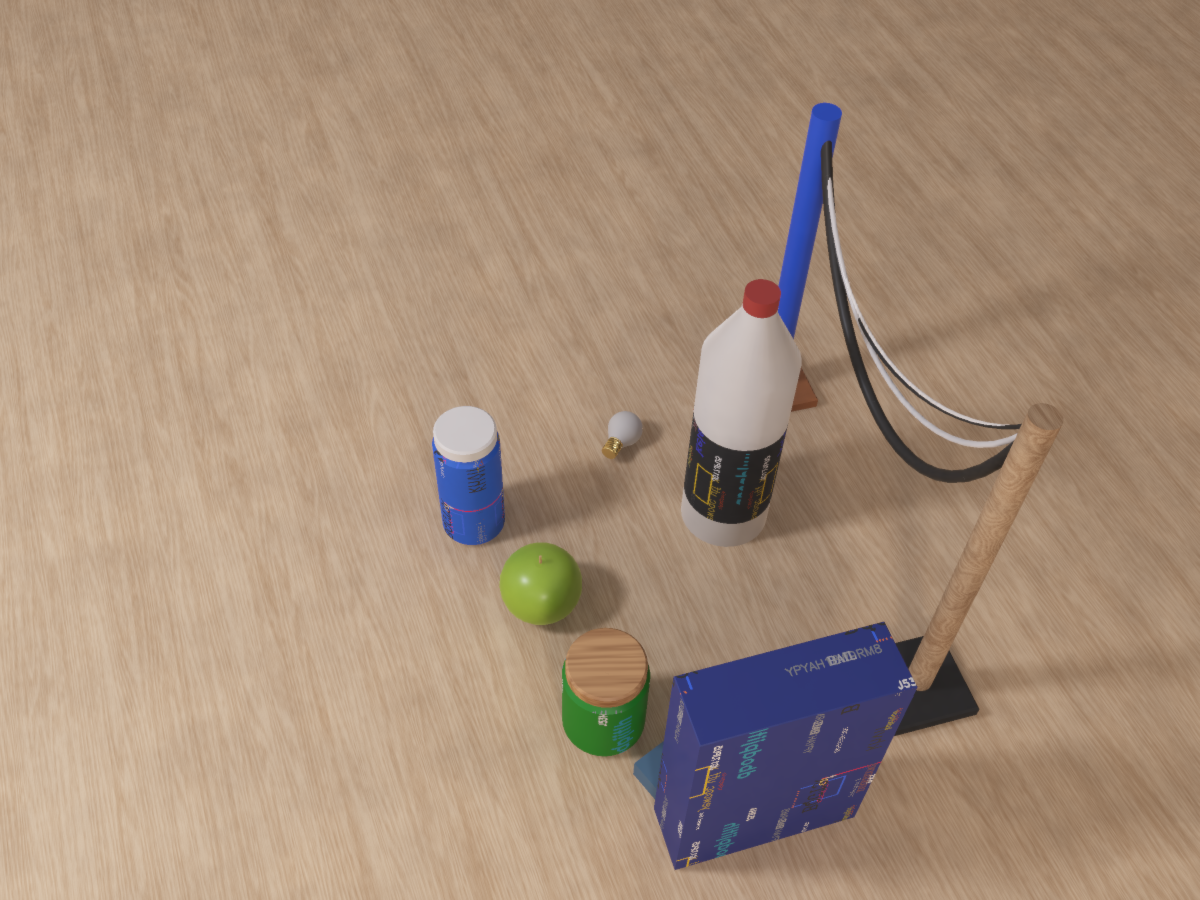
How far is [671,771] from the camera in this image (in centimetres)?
94.2

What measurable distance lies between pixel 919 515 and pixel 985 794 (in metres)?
0.30

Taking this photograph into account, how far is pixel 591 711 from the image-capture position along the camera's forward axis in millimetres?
1011

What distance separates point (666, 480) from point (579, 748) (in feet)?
1.04

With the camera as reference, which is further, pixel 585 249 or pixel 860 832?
pixel 585 249

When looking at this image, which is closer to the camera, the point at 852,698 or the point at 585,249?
the point at 852,698

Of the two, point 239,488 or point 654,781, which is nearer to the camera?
point 654,781

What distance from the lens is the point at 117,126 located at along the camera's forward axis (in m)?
1.62

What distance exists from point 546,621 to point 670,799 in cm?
22.4

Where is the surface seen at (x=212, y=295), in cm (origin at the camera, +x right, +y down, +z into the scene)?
(-45.3, -18.1, 142.4)

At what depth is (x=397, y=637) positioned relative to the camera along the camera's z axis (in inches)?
45.24

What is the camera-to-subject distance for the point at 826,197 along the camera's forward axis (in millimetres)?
1096

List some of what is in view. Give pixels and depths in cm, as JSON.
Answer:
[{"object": "bulb", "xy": [622, 433], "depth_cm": 127.2}, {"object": "jar", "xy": [605, 691], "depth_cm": 100.1}]

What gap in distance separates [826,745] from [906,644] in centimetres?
27.3

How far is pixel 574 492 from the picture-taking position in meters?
1.26

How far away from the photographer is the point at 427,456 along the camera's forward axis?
1284mm

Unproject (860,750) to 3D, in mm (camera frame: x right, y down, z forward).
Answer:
(198, 229, 927)

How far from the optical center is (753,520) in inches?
47.15
